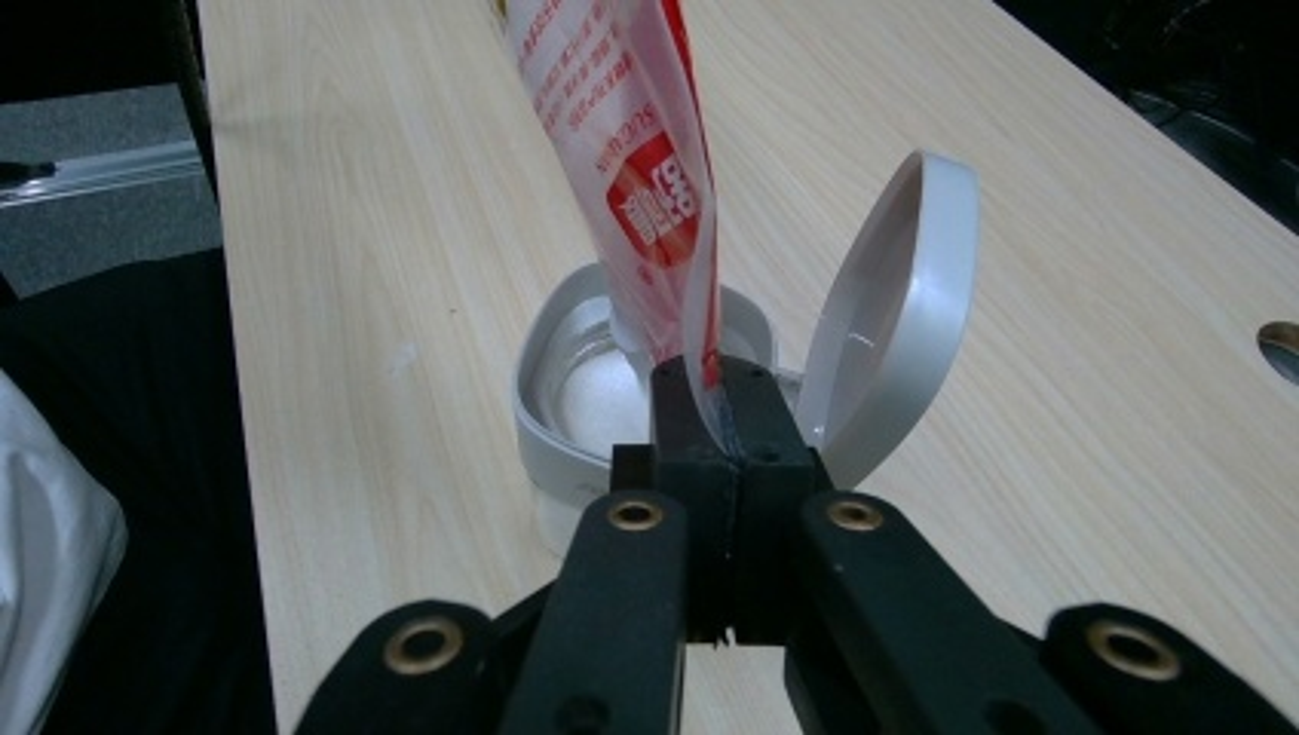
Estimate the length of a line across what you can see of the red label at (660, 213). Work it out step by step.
Physical span ≈ 2.1 cm
Endpoints: (630, 157), (685, 260)
Span in the image = √((685 - 630)² + (260 - 157)²) = 117 px
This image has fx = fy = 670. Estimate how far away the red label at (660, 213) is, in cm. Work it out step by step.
Depth = focal length × physical span / span in the image = 670 × 2.1 / 117 = 12.0 cm
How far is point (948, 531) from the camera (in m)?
0.286
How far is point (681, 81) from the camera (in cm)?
9.8
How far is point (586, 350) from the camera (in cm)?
22.5
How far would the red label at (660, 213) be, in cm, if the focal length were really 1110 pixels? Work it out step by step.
Depth = focal length × physical span / span in the image = 1110 × 2.1 / 117 = 19.9 cm
